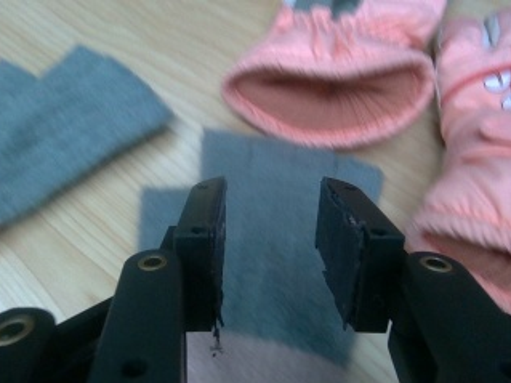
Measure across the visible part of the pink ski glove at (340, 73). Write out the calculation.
Actual span ≈ 9.6 cm
Edge pixels: (228, 73), (433, 73)
Span in pixels = 433 - 228 = 205 px
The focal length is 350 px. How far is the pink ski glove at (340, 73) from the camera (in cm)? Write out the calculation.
Distance from the camera = focal length · actual span / span in pixels = 350 · 9.6 / 205 = 16.4 cm
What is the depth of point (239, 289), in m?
0.142
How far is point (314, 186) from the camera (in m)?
0.170
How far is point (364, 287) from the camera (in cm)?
7.5
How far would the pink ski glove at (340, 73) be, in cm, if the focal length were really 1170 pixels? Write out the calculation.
Distance from the camera = focal length · actual span / span in pixels = 1170 · 9.6 / 205 = 54.8 cm
